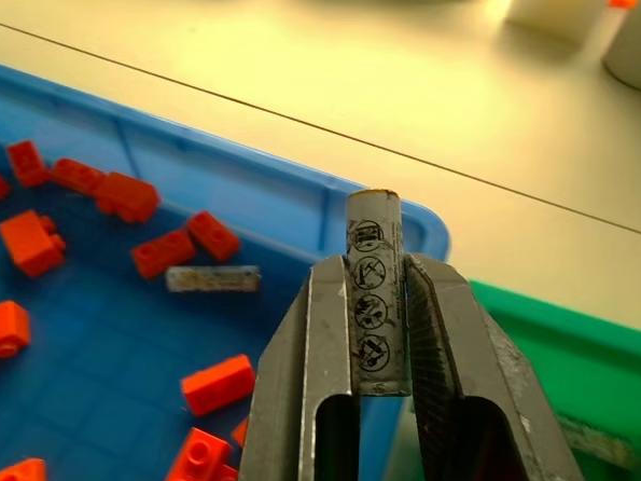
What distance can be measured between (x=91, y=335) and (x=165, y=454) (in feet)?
0.228

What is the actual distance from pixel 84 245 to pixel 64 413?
9.1 centimetres

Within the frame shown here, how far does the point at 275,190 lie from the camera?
20.5cm

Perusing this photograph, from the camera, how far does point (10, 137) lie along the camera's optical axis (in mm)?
264

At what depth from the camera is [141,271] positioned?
224 millimetres

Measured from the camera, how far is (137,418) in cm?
18.7

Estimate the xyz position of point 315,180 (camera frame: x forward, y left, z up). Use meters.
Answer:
(0.191, 0.002, 0.027)

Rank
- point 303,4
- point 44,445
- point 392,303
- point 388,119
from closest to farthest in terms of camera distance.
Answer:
point 392,303 < point 44,445 < point 388,119 < point 303,4

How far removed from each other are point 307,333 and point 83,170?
9.20 inches

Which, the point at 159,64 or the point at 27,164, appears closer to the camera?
the point at 27,164

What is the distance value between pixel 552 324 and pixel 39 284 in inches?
9.59

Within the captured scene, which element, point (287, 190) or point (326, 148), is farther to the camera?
point (326, 148)

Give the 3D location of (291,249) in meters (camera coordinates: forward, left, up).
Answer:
(0.238, 0.016, -0.005)

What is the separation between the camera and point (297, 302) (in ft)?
0.253

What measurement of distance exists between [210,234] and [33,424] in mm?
118

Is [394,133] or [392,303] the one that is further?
[394,133]

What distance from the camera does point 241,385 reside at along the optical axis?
0.191m

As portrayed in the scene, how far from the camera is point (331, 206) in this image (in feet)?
0.656

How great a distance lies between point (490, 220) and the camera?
0.852ft

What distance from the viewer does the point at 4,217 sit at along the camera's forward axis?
0.810 ft

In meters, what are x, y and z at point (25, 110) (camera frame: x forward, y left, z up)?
(0.230, 0.162, 0.071)

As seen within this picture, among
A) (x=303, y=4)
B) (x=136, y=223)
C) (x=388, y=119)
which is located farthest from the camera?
(x=303, y=4)

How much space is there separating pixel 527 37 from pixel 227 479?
405 mm
